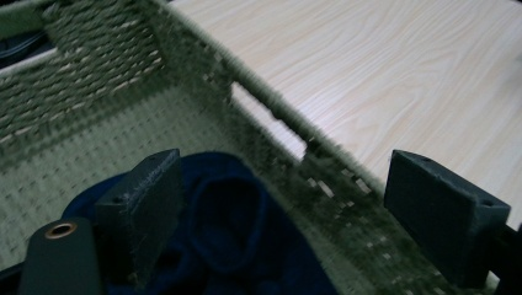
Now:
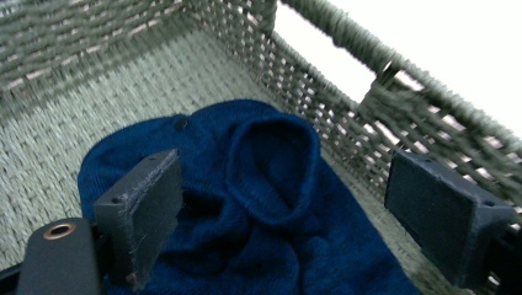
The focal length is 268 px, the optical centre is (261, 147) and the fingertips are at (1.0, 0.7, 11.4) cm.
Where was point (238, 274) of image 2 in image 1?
out of view
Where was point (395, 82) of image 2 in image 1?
[321, 151]
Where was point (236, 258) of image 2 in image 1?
out of view
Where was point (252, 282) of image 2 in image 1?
out of view
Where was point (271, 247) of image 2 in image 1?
[225, 292]
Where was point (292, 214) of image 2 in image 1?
[240, 263]
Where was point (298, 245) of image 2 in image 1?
[250, 289]
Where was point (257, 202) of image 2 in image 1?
[214, 251]
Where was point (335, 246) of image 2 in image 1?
[287, 287]
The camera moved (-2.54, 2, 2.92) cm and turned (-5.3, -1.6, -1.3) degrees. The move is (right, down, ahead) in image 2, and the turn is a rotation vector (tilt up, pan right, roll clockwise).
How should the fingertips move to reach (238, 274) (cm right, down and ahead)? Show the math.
In image 1: out of view, so can't triangulate
Depth ≈ 15.8 cm
Right of the camera = (x − centre x) × depth / focal length = (238 − 261) × 15.8 / 268 = -1.4 cm
Down from the camera = (y − centre y) × depth / focal length = (274 − 147) × 15.8 / 268 = 7.5 cm
Offset = (right, down, depth) − fingertips = (-1.4, 7.5, 15.8) − (1.0, 0.7, 11.4) = (-2.4, 6.8, 4.4) cm
Would closing now pinch that exact spot? no
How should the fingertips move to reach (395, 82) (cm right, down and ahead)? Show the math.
In image 1: (321, 151)
Lens distortion: small
With the camera's turn undone = (321, 151) rotated by (5.3, 1.6, 1.3) degrees = (329, 128)
Parallax in x = 329 − 395 = -66 px
Pixels from centre = 329 − 261 = 68 px
Depth = (focal length × move right − pixels from centre × move ahead) / parallax = (268 × (-2.54) − 68 × 2.92) / (-66) = (-680.72 − 198.56) / (-66) = -879.28 / (-66) = 13.3 cm
Right of the camera = (x − centre x) × depth / focal length = (395 − 261) × 13.3 / 268 = 6.7 cm
Down from the camera = (y − centre y) × depth / focal length = (82 − 147) × 13.3 / 268 = -3.2 cm
Offset = (right, down, depth) − fingertips = (6.7, -3.2, 13.3) − (1.0, 0.7, 11.4) = (5.7, -3.9, 1.9) cm
Would closing now pinch that exact spot? no
